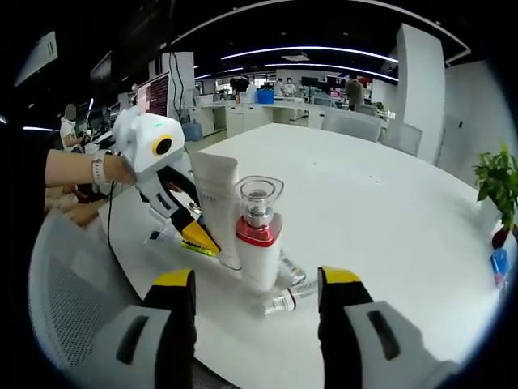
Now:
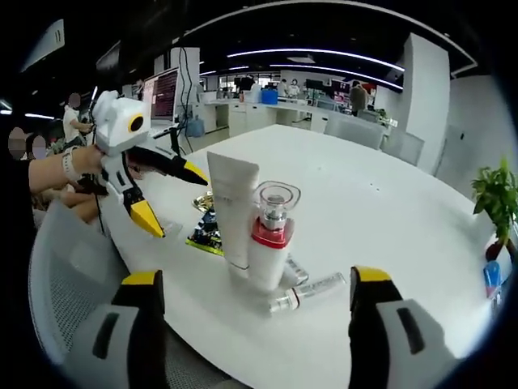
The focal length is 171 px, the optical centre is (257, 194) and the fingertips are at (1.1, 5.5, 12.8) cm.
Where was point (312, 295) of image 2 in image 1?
[309, 295]
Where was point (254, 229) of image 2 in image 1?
[239, 227]
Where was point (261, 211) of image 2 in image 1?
[243, 208]
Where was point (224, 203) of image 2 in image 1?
[208, 202]
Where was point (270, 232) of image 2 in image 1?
[255, 229]
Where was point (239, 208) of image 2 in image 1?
[223, 206]
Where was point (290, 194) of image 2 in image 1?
[273, 187]
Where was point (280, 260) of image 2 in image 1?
[270, 259]
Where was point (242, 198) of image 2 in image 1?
[224, 195]
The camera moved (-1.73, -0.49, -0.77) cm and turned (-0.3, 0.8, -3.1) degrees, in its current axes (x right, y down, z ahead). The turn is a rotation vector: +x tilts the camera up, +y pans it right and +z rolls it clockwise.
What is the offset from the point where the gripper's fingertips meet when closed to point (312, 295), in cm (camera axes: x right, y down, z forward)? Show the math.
Same point in image 1: (309, 295)
Lens distortion: too large to triangulate
Estimated depth ≈ 18.9 cm
Right of the camera ≈ 7.2 cm
Down from the camera ≈ 13.5 cm
From the fingertips = (right, down, depth) - fingertips = (7.2, 13.5, 18.9) - (1.1, 5.5, 12.8) = (6.1, 8.0, 6.1) cm
Would closing now pinch that exact spot? no
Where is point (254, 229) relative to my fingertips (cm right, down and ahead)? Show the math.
Same point in image 1: (239, 227)
Lens distortion: small
Corrected for the turn = (239, 227) rotated by (0.3, -0.8, 3.1) degrees = (235, 225)
Shift in x = 235 - 254 = -19 px
Pixels from centre = 235 - 257 = -22 px
Depth = (focal length * move right - pixels from centre * move ahead) / shift = (171 * (-1.73) - (-22) * (-0.77)) / (-19) = (-295.83 - 16.94) / (-19) = -312.77 / (-19) = 16.5 cm
Right of the camera = (x - centre x) * depth / focal length = (254 - 257) * 16.5 / 171 = -0.3 cm
Down from the camera = (y - centre y) * depth / focal length = (229 - 194) * 16.5 / 171 = 3.4 cm
From the fingertips = (right, down, depth) - fingertips = (-0.3, 3.4, 16.5) - (1.1, 5.5, 12.8) = (-1.4, -2.1, 3.7) cm
Would closing now pinch that exact spot? no
